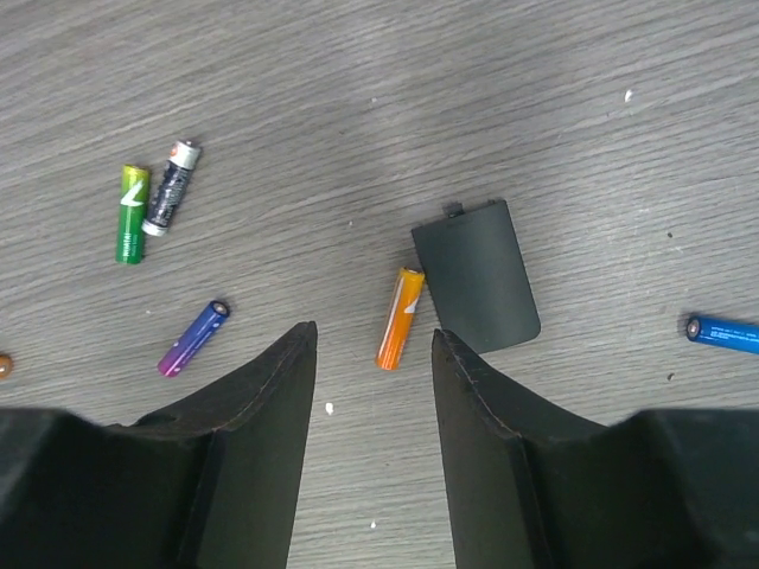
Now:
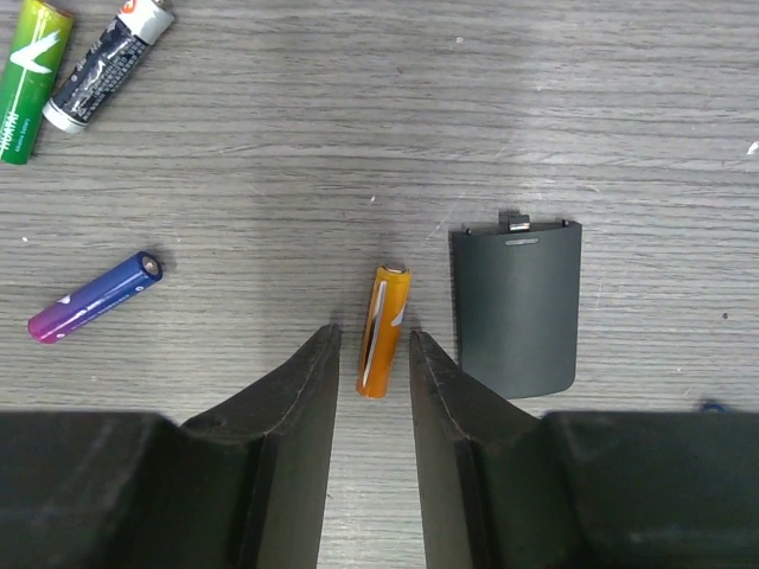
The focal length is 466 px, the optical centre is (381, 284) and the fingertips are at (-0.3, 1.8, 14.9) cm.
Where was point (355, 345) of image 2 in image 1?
[369, 334]
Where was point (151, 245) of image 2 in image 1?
[219, 296]
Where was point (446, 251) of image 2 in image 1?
[413, 246]
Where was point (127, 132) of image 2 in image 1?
[190, 226]
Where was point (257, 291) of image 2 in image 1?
[293, 310]
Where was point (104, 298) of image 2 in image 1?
[197, 337]
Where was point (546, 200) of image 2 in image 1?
[475, 187]
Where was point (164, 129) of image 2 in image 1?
[210, 218]
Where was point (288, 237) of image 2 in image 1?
[302, 266]
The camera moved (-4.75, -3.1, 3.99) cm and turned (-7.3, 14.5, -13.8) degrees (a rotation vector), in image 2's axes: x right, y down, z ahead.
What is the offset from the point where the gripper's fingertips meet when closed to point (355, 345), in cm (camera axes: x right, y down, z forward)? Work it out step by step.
Match in image 1: (369, 334)
Lens distortion: small
Corrected for the turn = (369, 334) rotated by (7.3, -14.5, 13.8) degrees = (244, 256)
Shift in x = 244 - 355 = -111 px
Pixels from centre = 244 - 381 = -137 px
Depth = (focal length · move right - pixels from centre · move ahead) / shift = (466 · (-4.75) - (-137) · 3.99) / (-111) = (-2213.5 - (-546.63)) / (-111) = -1666.87 / (-111) = 15.0 cm
Right of the camera = (x - centre x) · depth / focal length = (355 - 381) · 15.0 / 466 = -0.8 cm
Down from the camera = (y - centre y) · depth / focal length = (345 - 284) · 15.0 / 466 = 2.0 cm
From the fingertips = (right, down, depth) - fingertips = (-0.8, 2.0, 15.0) - (-0.3, 1.8, 14.9) = (-0.5, 0.2, 0.1) cm
Would the fingertips close on that exact spot? yes
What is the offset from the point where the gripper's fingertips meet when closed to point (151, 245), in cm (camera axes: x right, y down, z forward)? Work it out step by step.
Match in image 1: (219, 296)
Lens distortion: small
Corrected for the turn = (219, 296) rotated by (7.3, -14.5, 13.8) degrees = (79, 174)
Shift in x = 79 - 151 = -72 px
Pixels from centre = 79 - 381 = -302 px
Depth = (focal length · move right - pixels from centre · move ahead) / shift = (466 · (-4.75) - (-302) · 3.99) / (-72) = (-2213.5 - (-1204.98)) / (-72) = -1008.52 / (-72) = 14.0 cm
Right of the camera = (x - centre x) · depth / focal length = (151 - 381) · 14.0 / 466 = -6.9 cm
Down from the camera = (y - centre y) · depth / focal length = (245 - 284) · 14.0 / 466 = -1.2 cm
From the fingertips = (right, down, depth) - fingertips = (-6.9, -1.2, 14.0) - (-0.3, 1.8, 14.9) = (-6.6, -3.0, -0.9) cm
Would the fingertips close on that exact spot? no
